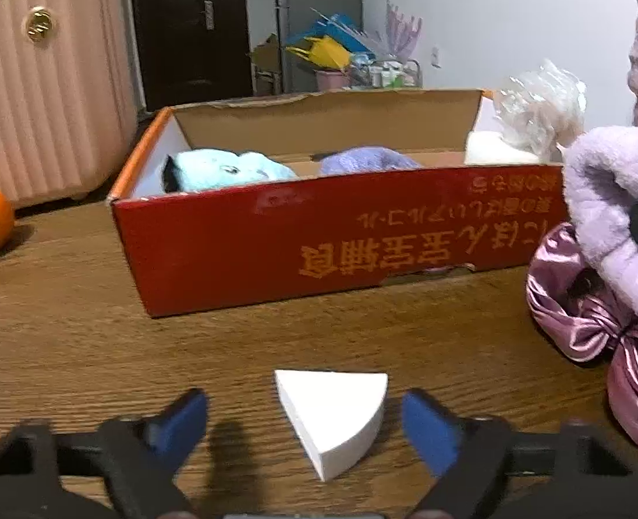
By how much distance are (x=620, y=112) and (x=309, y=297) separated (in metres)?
0.920

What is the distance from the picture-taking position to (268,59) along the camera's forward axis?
389.9 cm

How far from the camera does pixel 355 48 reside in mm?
2245

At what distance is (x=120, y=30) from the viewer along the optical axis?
0.390m

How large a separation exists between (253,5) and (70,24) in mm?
4441

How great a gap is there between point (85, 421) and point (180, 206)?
108 millimetres

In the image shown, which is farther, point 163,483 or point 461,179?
point 461,179

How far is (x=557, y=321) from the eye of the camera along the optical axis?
0.187 m

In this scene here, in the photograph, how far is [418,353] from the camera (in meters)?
0.200

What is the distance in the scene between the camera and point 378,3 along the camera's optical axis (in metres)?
2.257

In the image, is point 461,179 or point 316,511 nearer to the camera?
point 316,511

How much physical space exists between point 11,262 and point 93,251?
0.266 ft

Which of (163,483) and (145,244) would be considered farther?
(145,244)

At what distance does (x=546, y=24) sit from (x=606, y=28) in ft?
0.793

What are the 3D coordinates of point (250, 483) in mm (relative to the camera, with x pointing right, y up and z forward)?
(-25, -82, 144)

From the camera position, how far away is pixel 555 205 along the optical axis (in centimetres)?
23.6

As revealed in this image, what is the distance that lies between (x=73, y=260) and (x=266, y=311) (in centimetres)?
16.6

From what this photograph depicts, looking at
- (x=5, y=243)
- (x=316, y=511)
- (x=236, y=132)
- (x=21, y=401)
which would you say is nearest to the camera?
(x=316, y=511)

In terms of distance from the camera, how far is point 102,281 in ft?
0.854

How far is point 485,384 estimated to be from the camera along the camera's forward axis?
0.180 metres

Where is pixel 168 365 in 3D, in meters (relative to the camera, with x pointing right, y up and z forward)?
(-0.073, -0.051, 0.197)

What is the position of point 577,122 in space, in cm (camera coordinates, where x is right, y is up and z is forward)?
(16.2, 8.8, 22.9)

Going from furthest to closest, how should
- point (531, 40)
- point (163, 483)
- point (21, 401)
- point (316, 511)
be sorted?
point (531, 40), point (21, 401), point (316, 511), point (163, 483)
